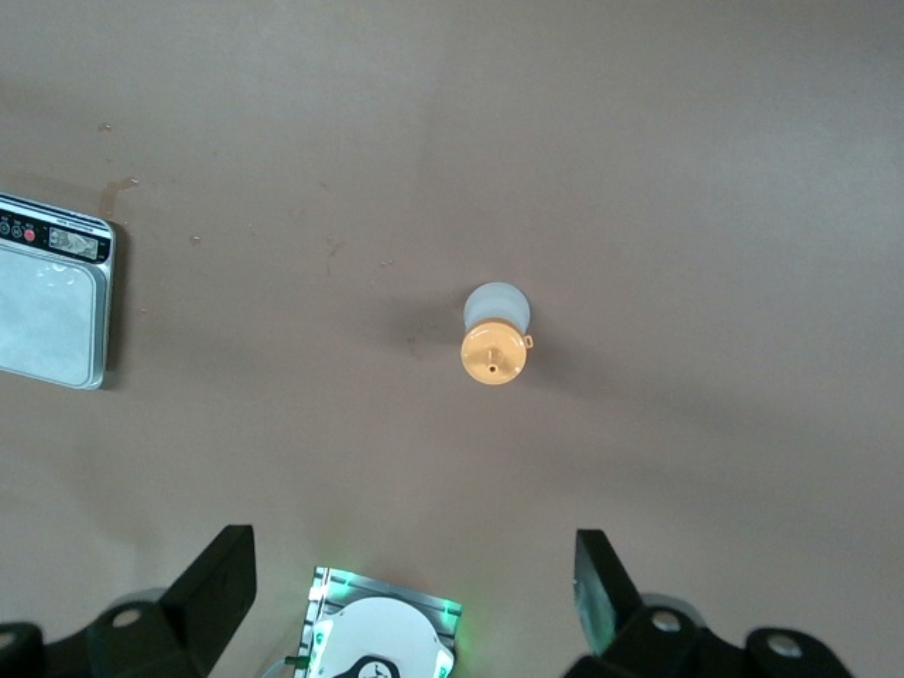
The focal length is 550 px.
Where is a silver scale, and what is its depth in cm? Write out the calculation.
Location: (54, 250)
Edges: (47, 380), (58, 208)
Span in pixels = √((58 - 47)² + (380 - 208)²) = 172 px
True span ≈ 19.5 cm
Distance from the camera = focal length · true span / span in pixels = 550 · 19.5 / 172 = 62.4 cm
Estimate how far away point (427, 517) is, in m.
0.67
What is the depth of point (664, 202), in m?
0.55
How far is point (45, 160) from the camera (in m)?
0.59
